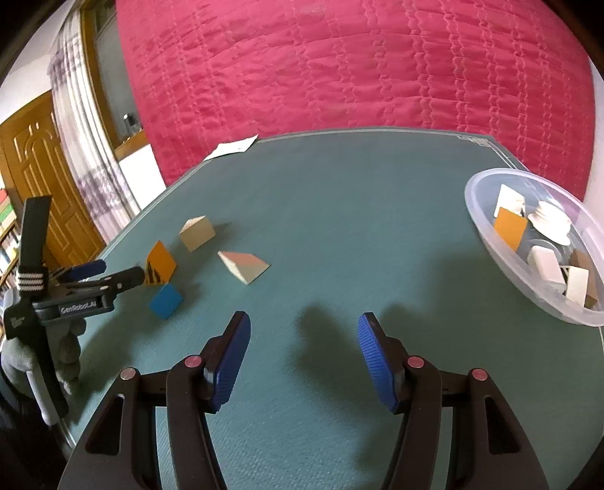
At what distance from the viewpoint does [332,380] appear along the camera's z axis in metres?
0.124

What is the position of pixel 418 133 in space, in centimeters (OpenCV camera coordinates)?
(25.3, -26.6, 41.4)

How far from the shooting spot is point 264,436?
0.339ft

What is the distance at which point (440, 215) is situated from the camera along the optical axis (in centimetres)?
21.0

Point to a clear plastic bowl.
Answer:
(502, 172)

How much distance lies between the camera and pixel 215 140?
67.2cm

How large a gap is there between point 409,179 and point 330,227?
14.1 cm

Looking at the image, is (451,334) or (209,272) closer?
(451,334)

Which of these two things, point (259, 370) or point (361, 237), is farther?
point (361, 237)

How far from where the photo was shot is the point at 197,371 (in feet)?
0.228

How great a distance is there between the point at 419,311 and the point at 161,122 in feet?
3.287

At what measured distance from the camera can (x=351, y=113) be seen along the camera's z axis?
1.682 feet

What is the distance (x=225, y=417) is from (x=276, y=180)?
0.321m

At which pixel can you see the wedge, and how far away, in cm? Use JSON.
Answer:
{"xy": [243, 265], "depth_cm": 19.1}

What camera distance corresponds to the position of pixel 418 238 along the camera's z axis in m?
0.194

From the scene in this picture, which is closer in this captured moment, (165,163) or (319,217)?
(319,217)

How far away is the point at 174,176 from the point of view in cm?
84.6

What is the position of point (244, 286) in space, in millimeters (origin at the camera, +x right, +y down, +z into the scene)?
(-51, 27, 197)

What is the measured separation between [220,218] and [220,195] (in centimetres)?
8.1
